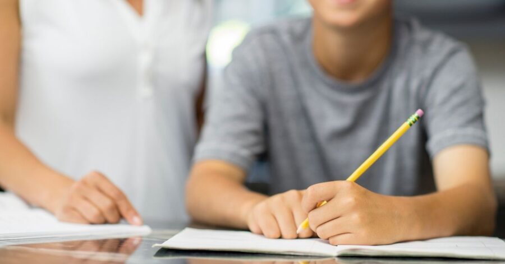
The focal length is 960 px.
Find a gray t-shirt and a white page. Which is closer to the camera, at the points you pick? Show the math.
Gray t-shirt: pixel (342, 110), depth ≈ 139.7 cm
White page: pixel (246, 243), depth ≈ 93.7 cm
Comparison: 93.7 < 139.7
Closer to the camera: white page
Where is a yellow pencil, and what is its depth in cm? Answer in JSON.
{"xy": [375, 156], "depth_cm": 95.7}
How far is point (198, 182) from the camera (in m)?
1.279
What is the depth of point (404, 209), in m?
0.992
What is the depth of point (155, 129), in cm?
145.3
